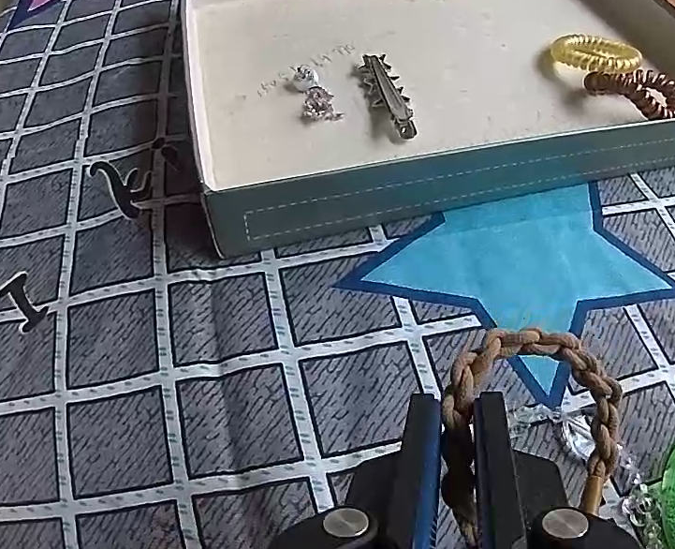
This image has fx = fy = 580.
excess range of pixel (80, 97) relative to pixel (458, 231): 6.1cm
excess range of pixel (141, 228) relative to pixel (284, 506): 6.5cm
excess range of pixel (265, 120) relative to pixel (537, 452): 9.2cm
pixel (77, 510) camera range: 16.3cm
